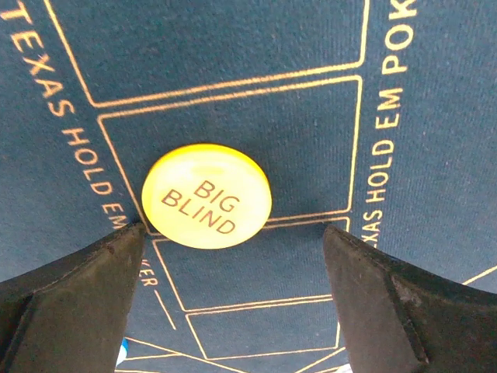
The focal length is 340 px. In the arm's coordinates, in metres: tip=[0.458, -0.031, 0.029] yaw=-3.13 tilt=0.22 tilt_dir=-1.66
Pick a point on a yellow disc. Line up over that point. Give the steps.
Yellow disc: pixel (207, 202)
Spot straight below the gripper: (231, 229)
Error right in the picture ≈ -0.010 m
Error up in the picture ≈ 0.021 m
Picture right, in the arm's axes = (cos(yaw), sin(yaw)) = (cos(-3.13), sin(-3.13)) = (-1.000, -0.012)
Picture up, in the arm's axes = (-sin(yaw), cos(yaw)) = (0.012, -1.000)
Move = error right × picture right + error up × picture up = -0.010 × (-1.000, -0.012) + 0.021 × (0.012, -1.000) = (0.010, -0.021) m
Target = tip + move = (0.458, -0.031) + (0.010, -0.021) = (0.468, -0.052) m
Length of the move = √(0.010² + (-0.021)²) = 0.023 m
Lined up already (within 0.02 m)? 0.023 ≥ 0.02, so no
